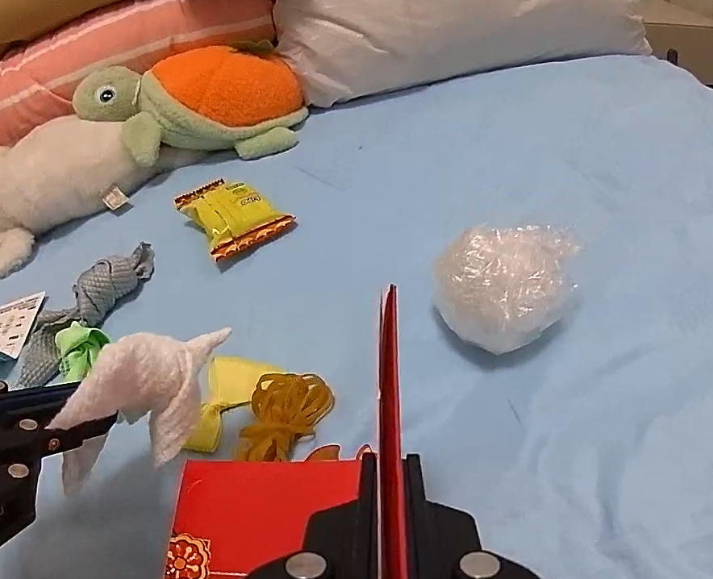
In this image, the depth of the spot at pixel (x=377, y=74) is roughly 50.8 cm.
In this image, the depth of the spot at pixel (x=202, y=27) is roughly 49.4 cm.
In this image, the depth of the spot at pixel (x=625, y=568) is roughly 15.3 cm.
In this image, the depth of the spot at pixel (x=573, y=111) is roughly 44.2 cm.
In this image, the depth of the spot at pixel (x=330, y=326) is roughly 28.7 cm.
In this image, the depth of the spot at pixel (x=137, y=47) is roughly 49.0 cm.
